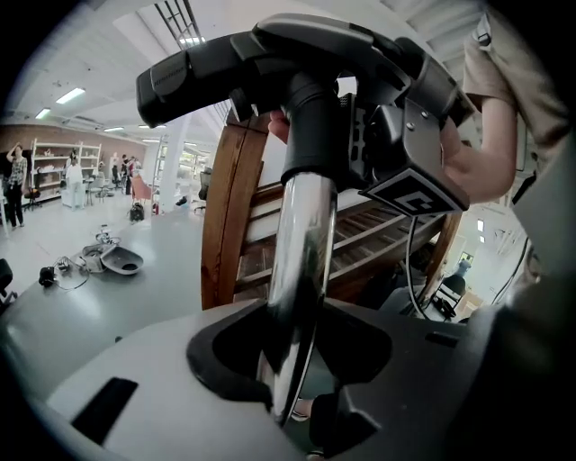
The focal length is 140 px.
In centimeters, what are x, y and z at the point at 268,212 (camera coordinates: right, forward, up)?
(-28.2, 194.2, 27.4)

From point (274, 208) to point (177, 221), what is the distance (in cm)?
212.4

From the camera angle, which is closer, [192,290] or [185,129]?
[192,290]

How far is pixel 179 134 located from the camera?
6.420ft

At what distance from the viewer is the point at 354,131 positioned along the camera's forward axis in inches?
3.41

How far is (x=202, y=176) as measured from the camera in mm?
2942

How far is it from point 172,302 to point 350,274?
1.41 m

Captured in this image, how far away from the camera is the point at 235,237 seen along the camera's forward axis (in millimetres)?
494

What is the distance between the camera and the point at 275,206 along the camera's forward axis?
6.331 ft

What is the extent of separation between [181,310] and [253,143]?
1223 millimetres

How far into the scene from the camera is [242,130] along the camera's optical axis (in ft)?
1.25

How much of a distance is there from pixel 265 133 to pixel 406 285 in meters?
1.38

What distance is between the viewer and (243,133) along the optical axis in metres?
0.39

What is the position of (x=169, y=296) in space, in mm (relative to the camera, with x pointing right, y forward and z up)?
(-1000, 865, -549)

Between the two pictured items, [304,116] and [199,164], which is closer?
[304,116]

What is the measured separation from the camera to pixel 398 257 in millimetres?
937

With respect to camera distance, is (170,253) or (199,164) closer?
(170,253)
